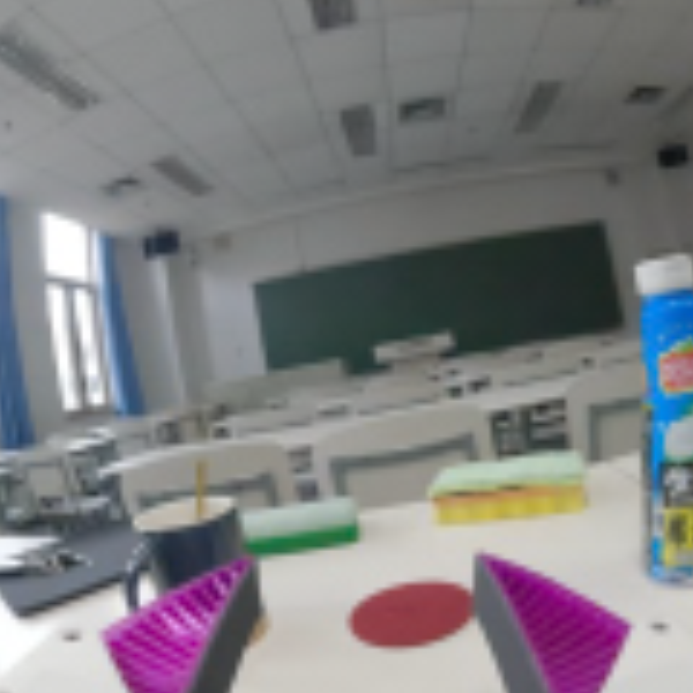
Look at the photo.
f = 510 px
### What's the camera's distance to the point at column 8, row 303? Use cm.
Its depth is about 357.0 centimeters.

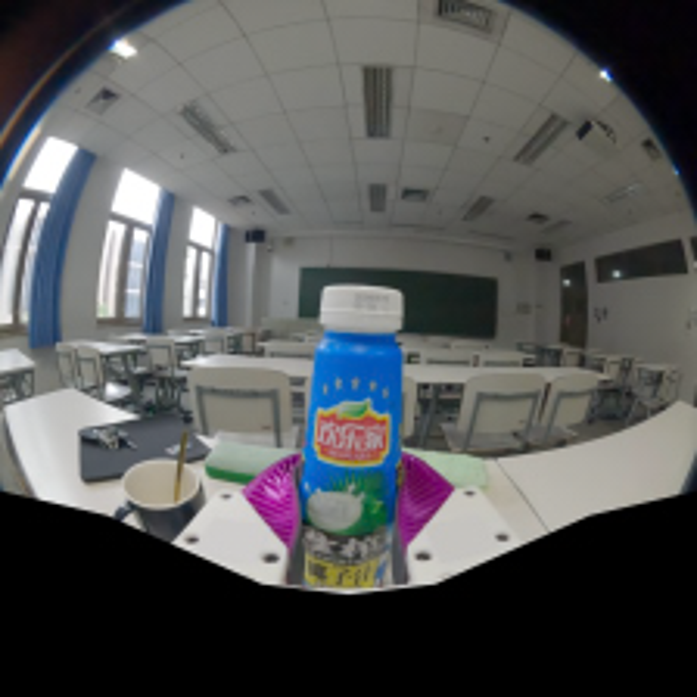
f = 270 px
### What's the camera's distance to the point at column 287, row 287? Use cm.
Its depth is about 593.2 centimeters.

